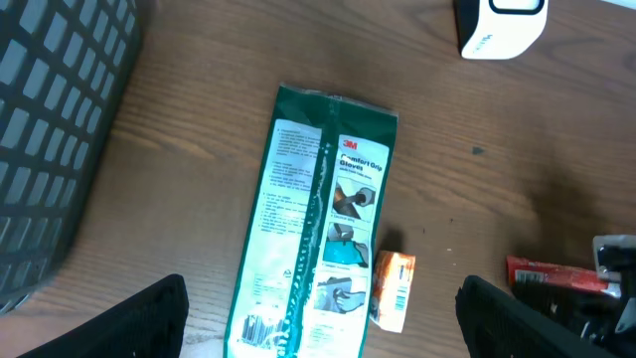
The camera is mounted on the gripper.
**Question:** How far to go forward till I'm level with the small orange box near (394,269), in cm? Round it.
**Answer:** 18 centimetres from the fingertips.

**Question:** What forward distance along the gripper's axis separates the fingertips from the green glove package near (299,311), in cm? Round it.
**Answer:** Around 15 centimetres to go.

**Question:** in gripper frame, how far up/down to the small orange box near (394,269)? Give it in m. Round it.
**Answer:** In the gripper's own frame, the vertical correction needed to align with the small orange box near (394,269) is 0.15 metres down.

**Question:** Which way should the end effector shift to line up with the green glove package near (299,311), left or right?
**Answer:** Going by the photo, left.

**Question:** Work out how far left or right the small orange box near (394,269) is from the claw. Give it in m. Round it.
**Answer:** For the small orange box near (394,269): 0.07 metres to the right.

